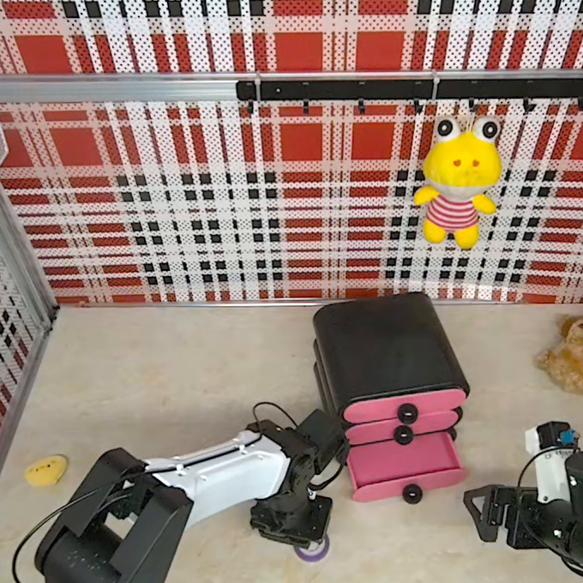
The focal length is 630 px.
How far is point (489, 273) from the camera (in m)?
1.248
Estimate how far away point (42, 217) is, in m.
1.129
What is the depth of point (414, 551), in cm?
92.4
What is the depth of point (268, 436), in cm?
69.8
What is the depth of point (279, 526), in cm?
81.0
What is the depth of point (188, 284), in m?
1.268
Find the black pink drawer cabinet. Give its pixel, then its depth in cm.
(393, 378), 92.4 cm
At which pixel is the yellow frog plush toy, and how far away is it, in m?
(460, 170), 0.937 m
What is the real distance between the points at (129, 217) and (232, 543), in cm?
61.3
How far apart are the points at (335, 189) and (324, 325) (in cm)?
26.3
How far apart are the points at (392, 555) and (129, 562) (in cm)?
50.7
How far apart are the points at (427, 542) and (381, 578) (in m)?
0.091
